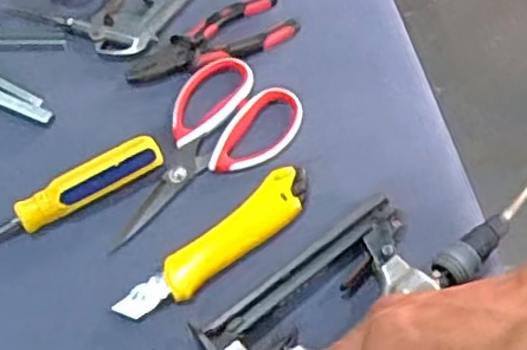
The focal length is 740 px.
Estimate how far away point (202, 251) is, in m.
0.548
